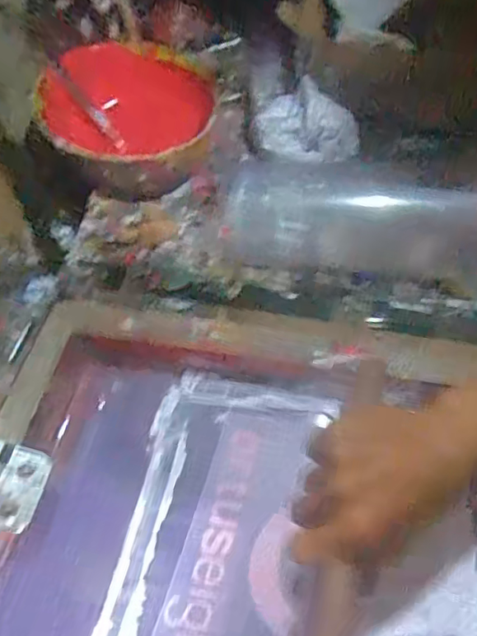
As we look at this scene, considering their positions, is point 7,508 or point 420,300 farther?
point 420,300

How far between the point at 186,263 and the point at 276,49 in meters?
0.277

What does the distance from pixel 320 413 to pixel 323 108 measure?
0.347 meters

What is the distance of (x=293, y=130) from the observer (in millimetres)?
607

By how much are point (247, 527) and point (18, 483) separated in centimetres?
17.2

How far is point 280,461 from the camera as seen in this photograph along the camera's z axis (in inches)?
17.46

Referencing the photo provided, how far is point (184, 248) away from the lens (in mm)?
608

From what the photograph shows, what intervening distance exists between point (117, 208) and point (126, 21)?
22.4 centimetres

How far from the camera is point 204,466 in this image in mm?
458

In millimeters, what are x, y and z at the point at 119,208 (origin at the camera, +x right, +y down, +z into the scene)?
(-115, -107, 641)

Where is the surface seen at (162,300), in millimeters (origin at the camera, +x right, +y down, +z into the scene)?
(-68, -10, 577)

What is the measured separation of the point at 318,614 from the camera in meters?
0.365

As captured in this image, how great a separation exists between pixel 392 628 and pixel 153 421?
266mm

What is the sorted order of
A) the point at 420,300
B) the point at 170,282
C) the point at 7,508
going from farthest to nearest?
the point at 170,282, the point at 420,300, the point at 7,508

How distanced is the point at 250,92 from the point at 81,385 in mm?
420

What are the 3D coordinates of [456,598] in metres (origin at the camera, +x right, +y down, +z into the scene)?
(0.163, 0.212, 0.347)

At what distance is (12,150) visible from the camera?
28.57 inches

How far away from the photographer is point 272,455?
0.449 meters

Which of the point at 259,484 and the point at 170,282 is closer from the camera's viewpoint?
the point at 259,484

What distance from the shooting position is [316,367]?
1.478ft

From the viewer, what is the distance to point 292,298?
21.60 inches

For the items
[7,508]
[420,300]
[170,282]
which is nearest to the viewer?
[7,508]
